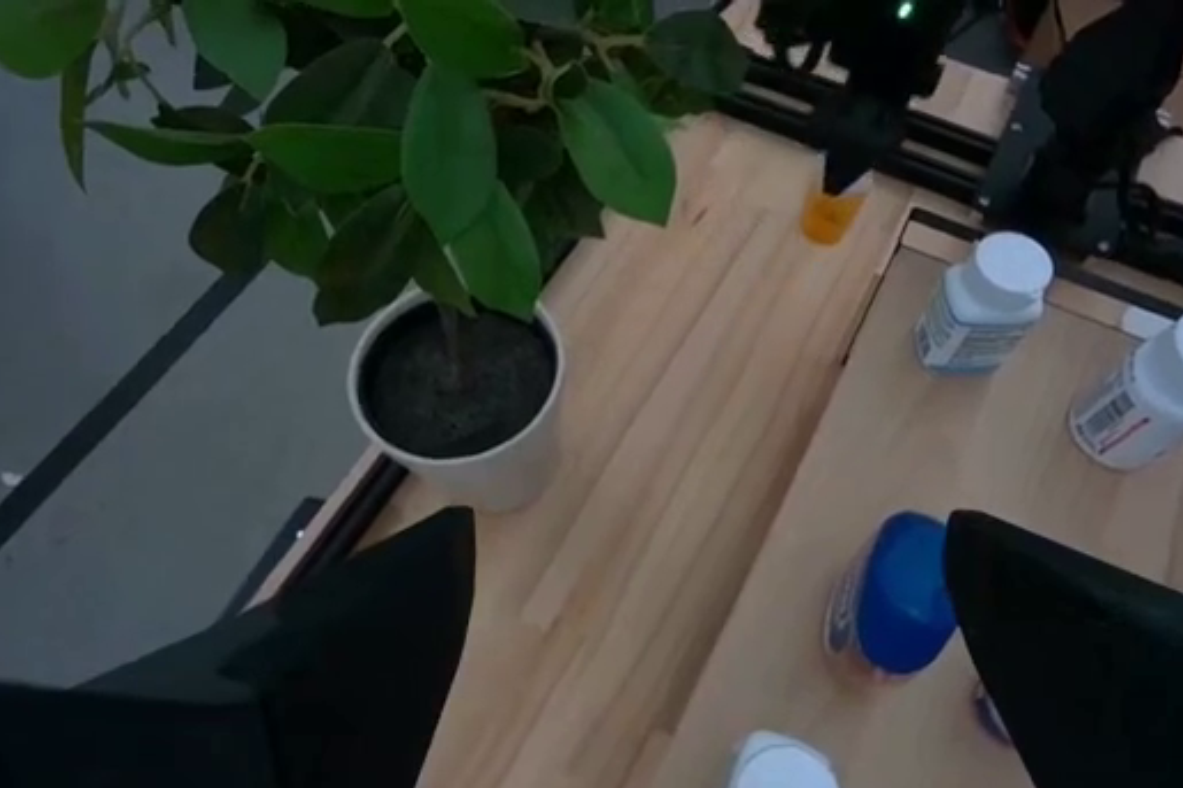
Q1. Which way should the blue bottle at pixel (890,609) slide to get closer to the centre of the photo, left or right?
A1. Left.

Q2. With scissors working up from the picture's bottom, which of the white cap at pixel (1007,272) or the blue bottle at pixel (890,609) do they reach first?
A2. The blue bottle.

